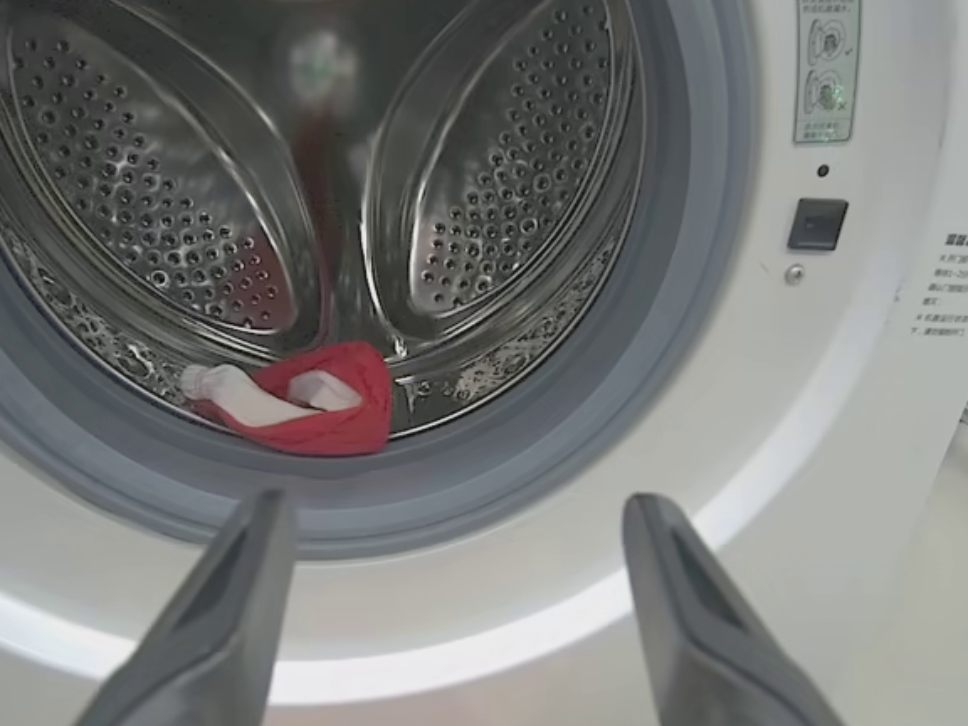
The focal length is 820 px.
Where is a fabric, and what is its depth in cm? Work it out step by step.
Location: (306, 407)
Edge pixels: (222, 421), (390, 393)
Size in pixels = sqrt((390 - 222)^2 + (421 - 393)^2) = 170 px
True size: about 8.2 cm
Depth = focal length * true size / size in pixels = 820 * 8.2 / 170 = 39.6 cm
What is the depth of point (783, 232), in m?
0.324
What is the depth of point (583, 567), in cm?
39.8
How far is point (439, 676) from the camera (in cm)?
40.1
